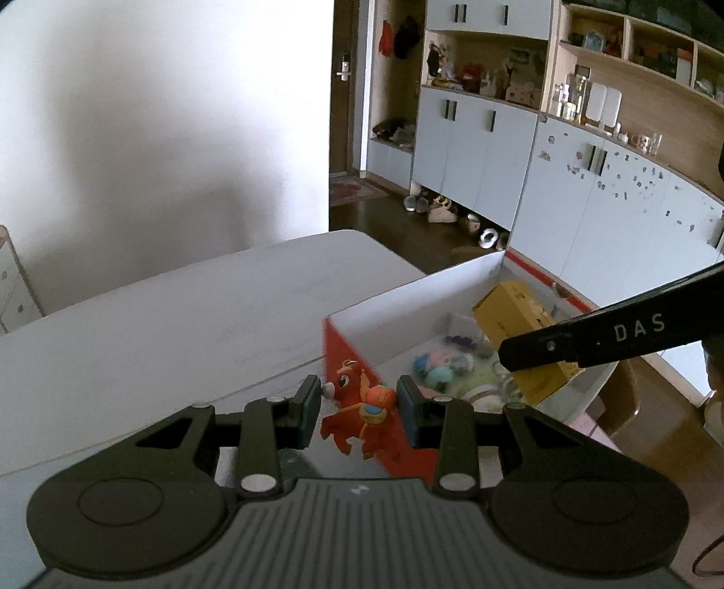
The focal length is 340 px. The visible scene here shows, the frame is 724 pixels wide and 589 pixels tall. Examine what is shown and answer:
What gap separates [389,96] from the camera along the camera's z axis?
94.86 inches

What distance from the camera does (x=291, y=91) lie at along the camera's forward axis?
95.6 centimetres

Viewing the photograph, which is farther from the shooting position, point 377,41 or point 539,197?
point 377,41

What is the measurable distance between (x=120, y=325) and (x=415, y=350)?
0.41 meters

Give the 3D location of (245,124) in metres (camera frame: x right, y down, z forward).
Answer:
(-0.381, -0.564, 0.934)

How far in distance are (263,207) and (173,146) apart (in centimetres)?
41.1

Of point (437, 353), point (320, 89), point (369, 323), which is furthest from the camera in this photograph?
point (320, 89)

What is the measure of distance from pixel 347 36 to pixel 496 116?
1.44 meters

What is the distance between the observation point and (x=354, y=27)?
204.6 centimetres

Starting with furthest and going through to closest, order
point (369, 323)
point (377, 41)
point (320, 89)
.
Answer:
point (377, 41) > point (320, 89) > point (369, 323)

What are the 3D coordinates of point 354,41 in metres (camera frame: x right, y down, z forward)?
(-0.065, -2.065, 2.114)

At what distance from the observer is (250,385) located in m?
0.35

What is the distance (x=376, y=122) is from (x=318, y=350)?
8.579ft

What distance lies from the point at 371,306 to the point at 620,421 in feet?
1.24

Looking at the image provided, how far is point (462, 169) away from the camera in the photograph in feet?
6.46

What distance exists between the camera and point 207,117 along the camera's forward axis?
842 mm

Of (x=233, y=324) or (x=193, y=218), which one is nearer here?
(x=233, y=324)

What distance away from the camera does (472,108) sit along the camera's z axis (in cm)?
171.5

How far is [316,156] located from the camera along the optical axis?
117.1 centimetres

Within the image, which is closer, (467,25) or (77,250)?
(77,250)

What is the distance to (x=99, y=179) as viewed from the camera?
0.71 meters

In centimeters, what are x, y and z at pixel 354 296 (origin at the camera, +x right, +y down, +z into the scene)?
(-1.3, -0.4, 48.6)

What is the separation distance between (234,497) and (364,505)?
0.085 feet
